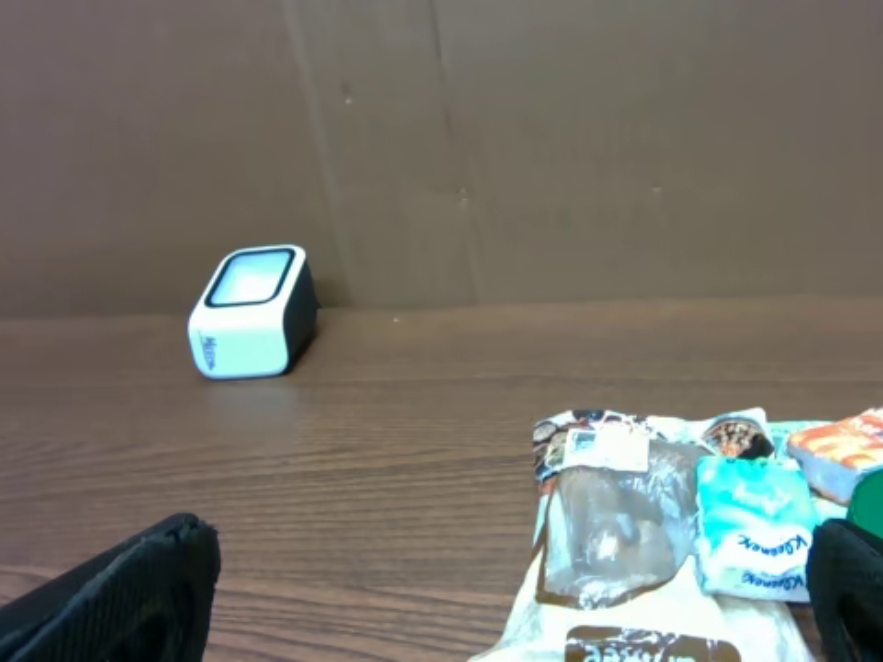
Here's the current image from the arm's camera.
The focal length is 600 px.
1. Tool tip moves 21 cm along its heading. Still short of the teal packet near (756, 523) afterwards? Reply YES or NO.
NO.
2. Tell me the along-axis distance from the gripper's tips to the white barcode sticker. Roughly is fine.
22 cm.
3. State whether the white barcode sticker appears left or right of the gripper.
Right.
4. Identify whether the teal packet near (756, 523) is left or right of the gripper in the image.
Right.
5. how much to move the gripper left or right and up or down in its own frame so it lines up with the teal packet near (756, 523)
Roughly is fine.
Right by 10 cm and down by 12 cm.
